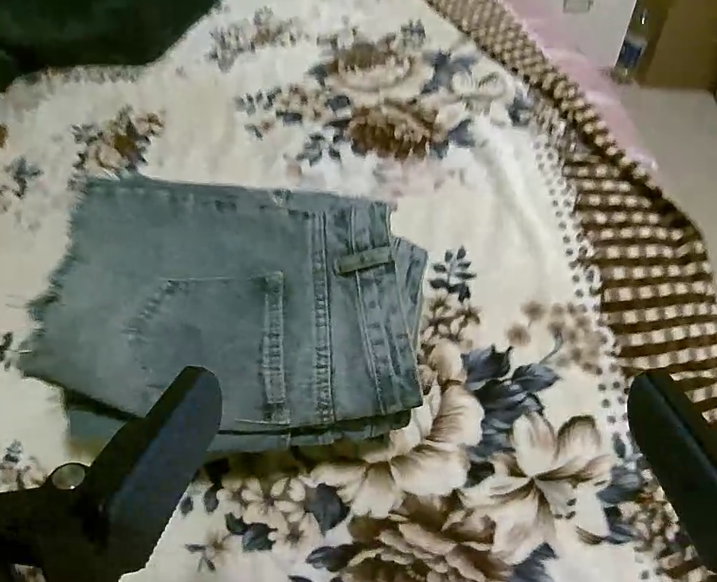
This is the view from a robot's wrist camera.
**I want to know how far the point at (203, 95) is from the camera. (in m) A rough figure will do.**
0.85m

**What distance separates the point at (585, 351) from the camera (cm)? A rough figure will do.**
54cm

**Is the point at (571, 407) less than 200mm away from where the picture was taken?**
nope

